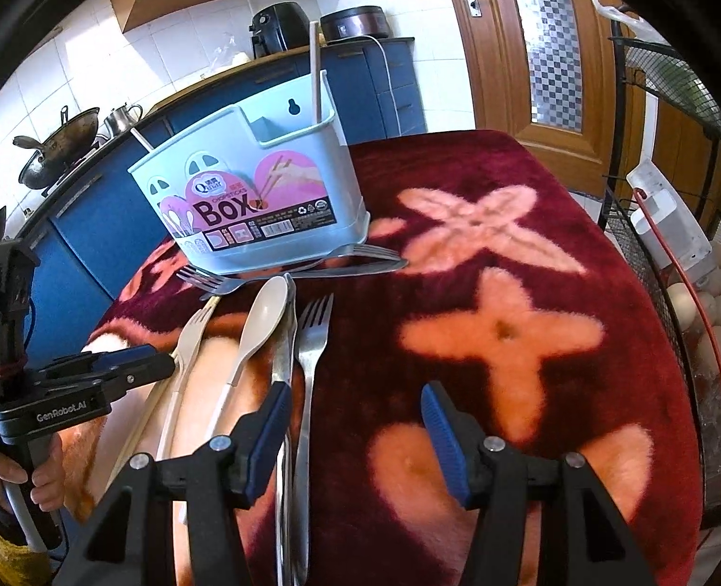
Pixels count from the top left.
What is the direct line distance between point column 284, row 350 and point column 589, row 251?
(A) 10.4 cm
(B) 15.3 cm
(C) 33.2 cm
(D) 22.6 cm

(D) 22.6 cm

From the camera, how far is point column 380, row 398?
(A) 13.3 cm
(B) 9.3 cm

(A) 13.3 cm

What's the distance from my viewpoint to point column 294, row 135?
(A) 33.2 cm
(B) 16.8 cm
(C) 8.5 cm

(B) 16.8 cm

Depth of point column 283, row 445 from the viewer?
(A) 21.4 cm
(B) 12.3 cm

(B) 12.3 cm

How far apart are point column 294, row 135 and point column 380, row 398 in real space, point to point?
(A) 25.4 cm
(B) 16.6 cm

(B) 16.6 cm

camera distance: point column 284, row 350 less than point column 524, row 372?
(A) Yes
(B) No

(B) No

